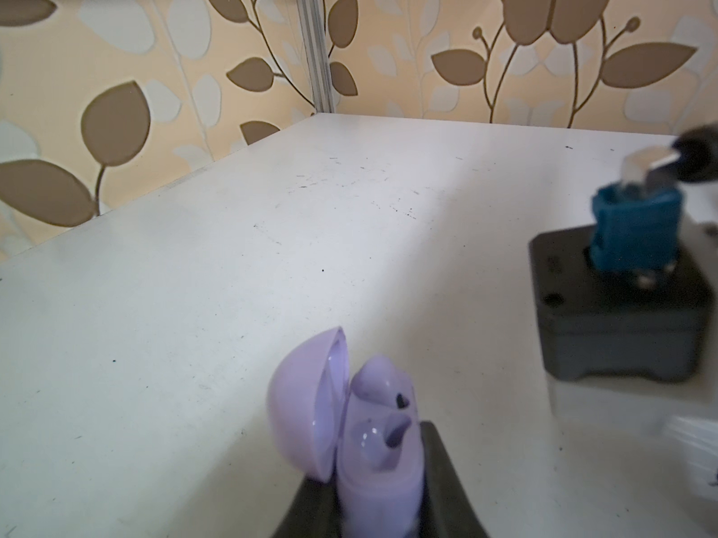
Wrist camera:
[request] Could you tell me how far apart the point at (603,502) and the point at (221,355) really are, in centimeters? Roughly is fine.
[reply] 23 cm.
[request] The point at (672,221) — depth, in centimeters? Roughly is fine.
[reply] 5 cm.
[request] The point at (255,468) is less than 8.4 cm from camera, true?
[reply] No.
